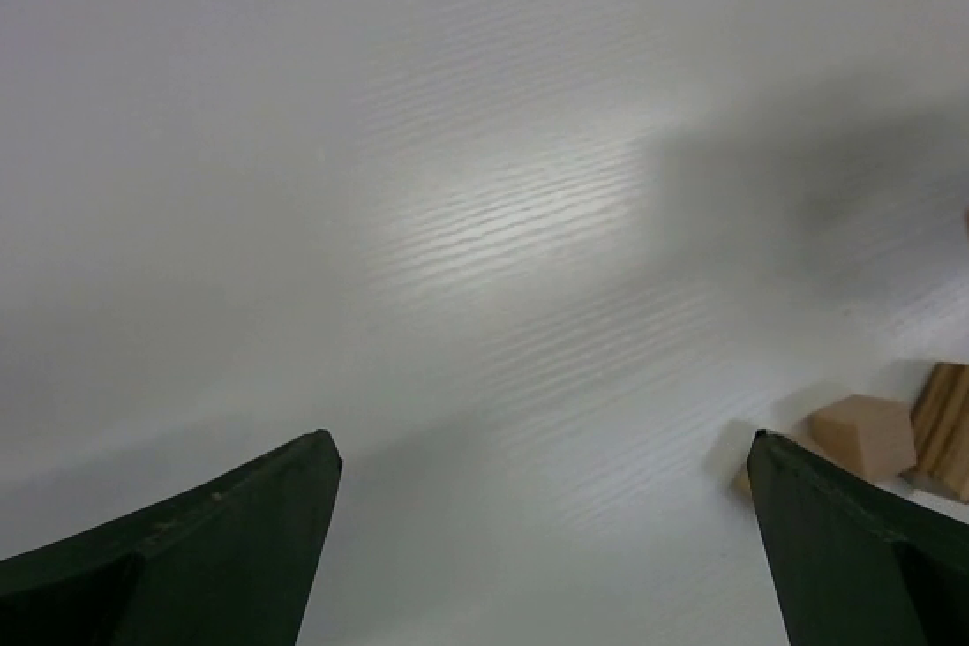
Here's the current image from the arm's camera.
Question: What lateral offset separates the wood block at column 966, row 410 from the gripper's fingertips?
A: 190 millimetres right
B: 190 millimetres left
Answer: A

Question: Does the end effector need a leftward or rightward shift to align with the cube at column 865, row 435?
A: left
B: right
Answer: B

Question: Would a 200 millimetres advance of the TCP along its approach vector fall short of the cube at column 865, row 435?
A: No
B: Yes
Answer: A

